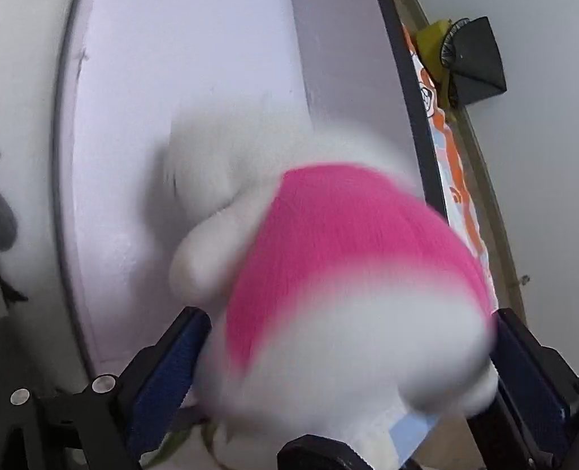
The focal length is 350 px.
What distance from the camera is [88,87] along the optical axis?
0.686 feet

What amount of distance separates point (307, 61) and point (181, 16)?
128 millimetres

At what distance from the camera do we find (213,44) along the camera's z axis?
0.271 meters

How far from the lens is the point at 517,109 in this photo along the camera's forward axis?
4.346 feet

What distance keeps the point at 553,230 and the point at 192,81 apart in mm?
1783

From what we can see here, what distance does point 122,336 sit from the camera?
8.17 inches

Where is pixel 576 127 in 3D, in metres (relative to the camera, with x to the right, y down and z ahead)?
(1.283, -0.481, 1.119)

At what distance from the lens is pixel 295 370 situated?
82 millimetres

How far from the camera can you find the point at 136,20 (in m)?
0.230

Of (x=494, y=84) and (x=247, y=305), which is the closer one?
(x=247, y=305)

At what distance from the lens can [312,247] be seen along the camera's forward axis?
96 millimetres

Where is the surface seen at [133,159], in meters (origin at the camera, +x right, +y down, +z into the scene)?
(-0.113, -0.051, 0.227)

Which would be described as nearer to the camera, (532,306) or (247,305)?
(247,305)

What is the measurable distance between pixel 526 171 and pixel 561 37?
0.706 metres

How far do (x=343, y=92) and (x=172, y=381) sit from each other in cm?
24.9

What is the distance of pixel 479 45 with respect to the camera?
1.236 metres

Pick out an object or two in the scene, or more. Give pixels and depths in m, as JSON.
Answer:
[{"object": "box", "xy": [184, 53], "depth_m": 0.255}, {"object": "pink shirt", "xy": [348, 256], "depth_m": 0.093}]

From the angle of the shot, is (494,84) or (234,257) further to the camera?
(494,84)
